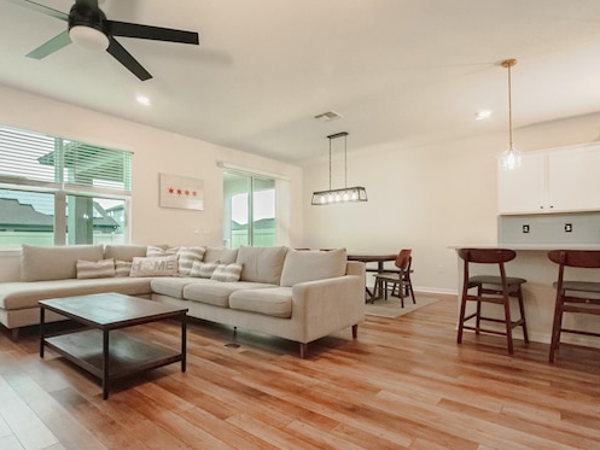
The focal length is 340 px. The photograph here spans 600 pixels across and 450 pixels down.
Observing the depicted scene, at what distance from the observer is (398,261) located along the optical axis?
5.30 m

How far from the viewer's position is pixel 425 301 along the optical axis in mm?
5494

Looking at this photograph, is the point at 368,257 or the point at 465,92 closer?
the point at 465,92

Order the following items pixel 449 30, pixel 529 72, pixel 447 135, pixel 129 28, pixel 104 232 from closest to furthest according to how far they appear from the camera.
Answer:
pixel 129 28
pixel 449 30
pixel 529 72
pixel 104 232
pixel 447 135

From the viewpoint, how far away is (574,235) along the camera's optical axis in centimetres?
519

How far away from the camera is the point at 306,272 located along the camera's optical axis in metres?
3.56

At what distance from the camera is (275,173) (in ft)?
24.5

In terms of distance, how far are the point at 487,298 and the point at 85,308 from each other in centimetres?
350

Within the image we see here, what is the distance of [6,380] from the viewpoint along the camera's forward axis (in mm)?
2153

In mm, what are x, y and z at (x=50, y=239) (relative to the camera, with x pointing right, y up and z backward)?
(-3300, -191, -4161)

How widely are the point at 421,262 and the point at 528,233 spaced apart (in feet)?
5.55

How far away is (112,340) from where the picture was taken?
2.80 meters

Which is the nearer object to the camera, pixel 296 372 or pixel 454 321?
pixel 296 372

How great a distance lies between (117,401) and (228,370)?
789mm

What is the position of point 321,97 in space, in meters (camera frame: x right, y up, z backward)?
(0.25, 1.58, -4.24)

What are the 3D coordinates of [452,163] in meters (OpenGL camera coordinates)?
(2.69, 1.09, -6.31)

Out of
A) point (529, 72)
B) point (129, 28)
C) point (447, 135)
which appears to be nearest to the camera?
point (129, 28)

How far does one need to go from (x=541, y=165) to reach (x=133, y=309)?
18.6 ft

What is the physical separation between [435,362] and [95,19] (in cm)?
354

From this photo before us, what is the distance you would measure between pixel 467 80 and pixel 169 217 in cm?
451

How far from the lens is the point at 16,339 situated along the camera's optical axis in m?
3.04

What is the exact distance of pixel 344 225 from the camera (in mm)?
7561
